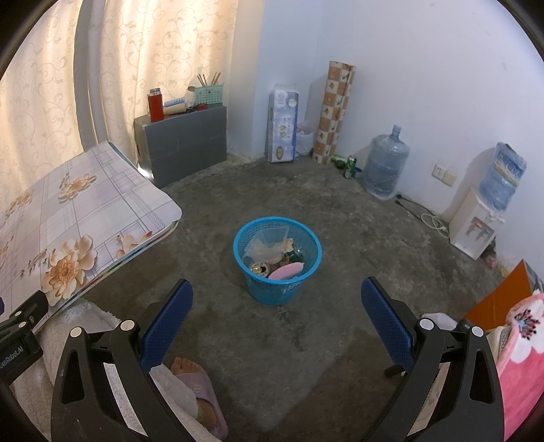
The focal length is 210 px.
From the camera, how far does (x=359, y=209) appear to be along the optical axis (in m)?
1.122

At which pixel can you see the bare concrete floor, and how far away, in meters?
(357, 272), 0.796 meters

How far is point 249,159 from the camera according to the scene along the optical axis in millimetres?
1426

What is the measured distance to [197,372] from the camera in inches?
16.60

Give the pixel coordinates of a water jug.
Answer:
(386, 170)

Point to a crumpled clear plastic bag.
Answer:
[264,245]

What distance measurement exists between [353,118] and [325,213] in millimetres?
800

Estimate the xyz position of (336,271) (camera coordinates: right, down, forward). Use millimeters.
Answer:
(230, 187, 792)

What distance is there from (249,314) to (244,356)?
14.3cm

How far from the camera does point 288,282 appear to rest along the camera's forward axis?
497mm

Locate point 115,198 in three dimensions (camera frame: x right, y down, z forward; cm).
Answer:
(-27.6, -4.4, 27.8)

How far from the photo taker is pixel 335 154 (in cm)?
152.7

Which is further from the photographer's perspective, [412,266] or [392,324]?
[412,266]

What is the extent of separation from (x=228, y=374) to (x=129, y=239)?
1.573ft

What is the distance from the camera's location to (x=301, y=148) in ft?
4.884

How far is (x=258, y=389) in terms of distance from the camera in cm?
44.8

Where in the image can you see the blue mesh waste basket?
[277, 264]

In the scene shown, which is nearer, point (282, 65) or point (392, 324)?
point (392, 324)

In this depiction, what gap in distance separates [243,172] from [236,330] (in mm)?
962

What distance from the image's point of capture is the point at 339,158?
4.863ft

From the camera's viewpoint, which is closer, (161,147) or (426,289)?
(426,289)
